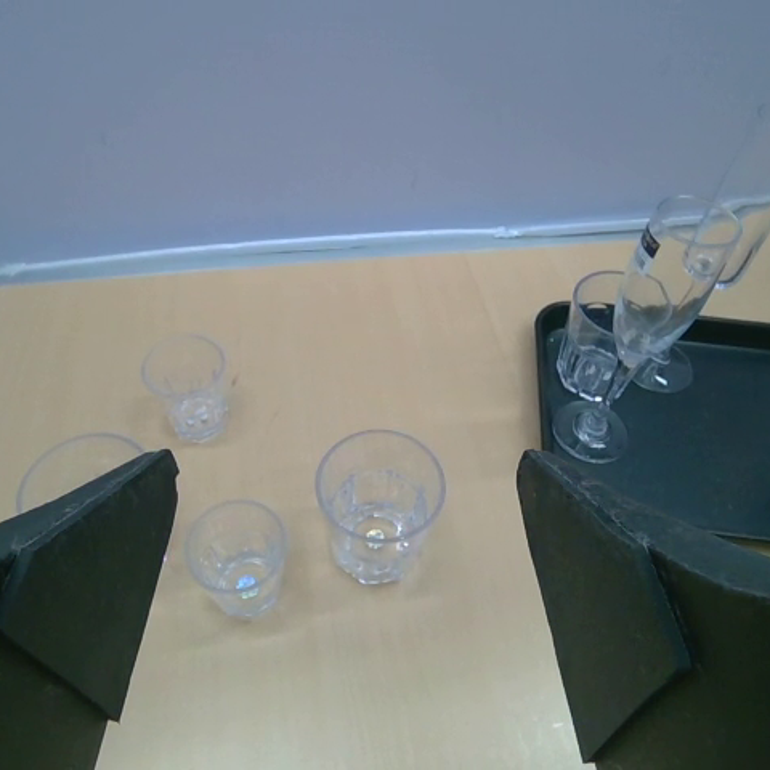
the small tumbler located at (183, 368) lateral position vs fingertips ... left: 14.5 centimeters
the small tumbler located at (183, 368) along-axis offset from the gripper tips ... 25.5 centimeters
